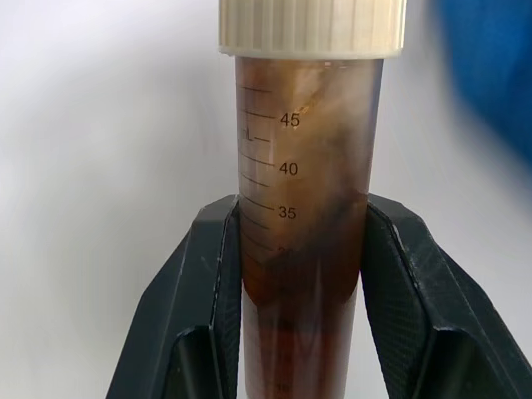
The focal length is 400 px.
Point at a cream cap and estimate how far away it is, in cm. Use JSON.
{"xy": [275, 18], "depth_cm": 6.4}
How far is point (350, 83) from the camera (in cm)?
6.7
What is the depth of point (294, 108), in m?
0.068
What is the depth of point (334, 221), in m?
0.075
